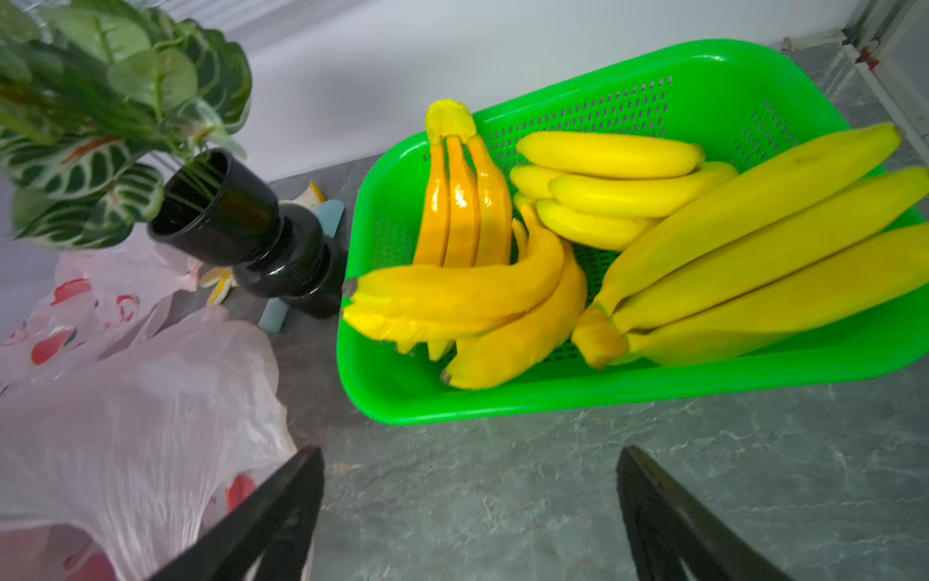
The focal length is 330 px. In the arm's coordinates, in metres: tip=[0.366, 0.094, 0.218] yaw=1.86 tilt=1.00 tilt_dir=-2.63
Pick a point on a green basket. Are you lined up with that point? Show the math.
Green basket: pixel (603, 397)
Spot straight below the gripper: (548, 471)
Offset right in the picture ≈ 0.046 m
Offset up in the picture ≈ 0.035 m
Picture right, in the arm's axes = (cos(yaw), sin(yaw)) = (cos(1.86), sin(1.86)) = (-0.285, 0.958)
Picture up, in the arm's axes = (-sin(yaw), cos(yaw)) = (-0.958, -0.285)
Move = offset right × picture right + offset up × picture up = 0.046 × (-0.285, 0.958) + 0.035 × (-0.958, -0.285) = (-0.047, 0.034) m
New position = tip + move = (0.366, 0.094) + (-0.047, 0.034) = (0.319, 0.128) m
Length of the move = √((-0.047)² + 0.034²) = 0.058 m
Lined up (within 0.02 m)? 0.058 ≥ 0.02, so no
